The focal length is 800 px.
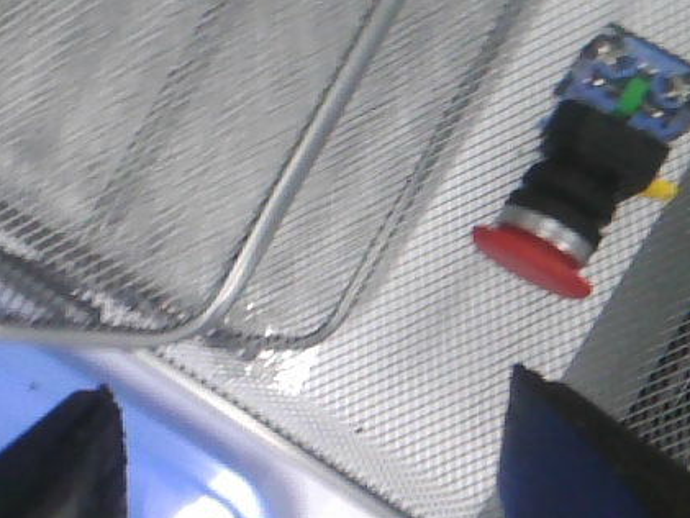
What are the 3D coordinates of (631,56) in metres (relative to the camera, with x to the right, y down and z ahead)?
(0.085, -0.060, 0.244)

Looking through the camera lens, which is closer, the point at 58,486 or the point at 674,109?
the point at 58,486

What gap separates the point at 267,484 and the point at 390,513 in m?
0.147

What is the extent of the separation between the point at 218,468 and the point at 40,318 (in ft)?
0.533

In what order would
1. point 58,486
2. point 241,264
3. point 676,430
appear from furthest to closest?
point 676,430 > point 241,264 > point 58,486

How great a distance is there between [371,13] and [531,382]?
0.473 ft

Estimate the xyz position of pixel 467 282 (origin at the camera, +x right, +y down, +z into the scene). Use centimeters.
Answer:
(5.4, 1.0, 35.7)

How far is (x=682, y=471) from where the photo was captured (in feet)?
0.295

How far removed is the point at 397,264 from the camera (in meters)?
0.362

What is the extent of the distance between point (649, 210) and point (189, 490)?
239 millimetres

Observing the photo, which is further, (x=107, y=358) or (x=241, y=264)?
(x=107, y=358)

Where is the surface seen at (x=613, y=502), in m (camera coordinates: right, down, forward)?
(0.029, 0.026, 0.088)

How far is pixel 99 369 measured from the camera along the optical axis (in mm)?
371

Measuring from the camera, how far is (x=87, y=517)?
3.83 inches

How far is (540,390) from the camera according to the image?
0.112 metres

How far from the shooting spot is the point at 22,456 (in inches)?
3.56

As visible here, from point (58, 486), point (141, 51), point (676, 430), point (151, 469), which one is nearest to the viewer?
point (58, 486)

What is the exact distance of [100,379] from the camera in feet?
1.201

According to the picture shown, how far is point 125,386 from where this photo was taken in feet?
1.219

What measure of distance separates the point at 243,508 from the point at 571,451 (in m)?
0.265

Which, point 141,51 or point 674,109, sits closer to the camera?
point 674,109

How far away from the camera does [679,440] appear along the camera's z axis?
0.874 ft

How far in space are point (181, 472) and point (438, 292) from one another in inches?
5.72
